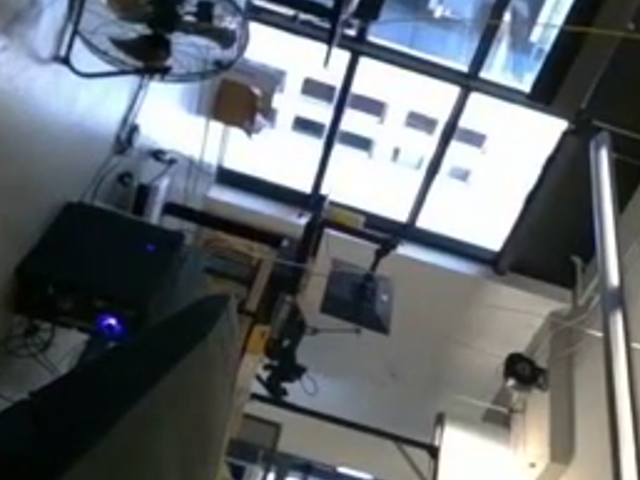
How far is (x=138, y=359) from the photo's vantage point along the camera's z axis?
0.087 meters

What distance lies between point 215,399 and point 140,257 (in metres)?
2.690

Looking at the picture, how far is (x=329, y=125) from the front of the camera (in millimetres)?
4724

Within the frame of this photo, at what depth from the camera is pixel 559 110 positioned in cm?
450.1

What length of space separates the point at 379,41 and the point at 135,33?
1.906 m

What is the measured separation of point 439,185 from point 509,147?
19.33 inches

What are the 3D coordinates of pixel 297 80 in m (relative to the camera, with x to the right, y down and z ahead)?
(-0.121, -0.914, 4.602)

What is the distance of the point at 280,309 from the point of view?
4.031 meters

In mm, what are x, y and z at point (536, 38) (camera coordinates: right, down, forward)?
(1181, -1099, 4253)

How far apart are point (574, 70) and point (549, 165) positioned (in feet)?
2.042

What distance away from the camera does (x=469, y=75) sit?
4.433 meters

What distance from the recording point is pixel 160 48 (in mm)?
2830

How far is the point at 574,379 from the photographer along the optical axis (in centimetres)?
507.1

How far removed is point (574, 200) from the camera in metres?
4.867

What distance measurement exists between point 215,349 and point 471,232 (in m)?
5.114

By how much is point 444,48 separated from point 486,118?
1.665 feet

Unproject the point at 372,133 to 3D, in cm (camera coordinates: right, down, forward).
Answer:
(31.6, -63.7, 475.5)

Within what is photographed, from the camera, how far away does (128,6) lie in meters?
2.698
